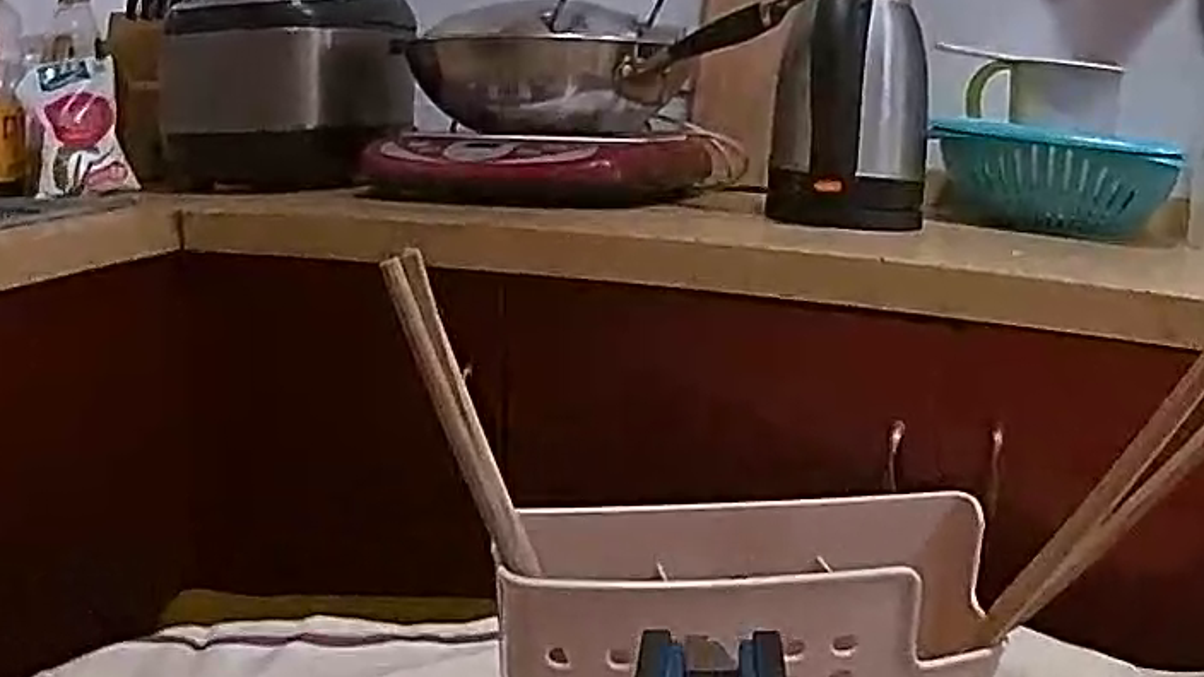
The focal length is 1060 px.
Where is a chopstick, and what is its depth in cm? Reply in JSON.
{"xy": [413, 286], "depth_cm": 29.6}
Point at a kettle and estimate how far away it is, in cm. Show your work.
Position in the image: (849, 139)
Edges: (777, 94), (926, 106)
Size in pixels = √((926 − 777)² + (106 − 94)²) = 149 px
Physical size ≈ 13.4 cm
Depth = focal length × physical size / size in pixels = 1060 × 13.4 / 149 = 95.3 cm
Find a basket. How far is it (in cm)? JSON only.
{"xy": [867, 587], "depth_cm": 33.8}
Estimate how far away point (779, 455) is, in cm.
81.3
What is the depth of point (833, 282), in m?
0.763
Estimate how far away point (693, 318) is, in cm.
80.1
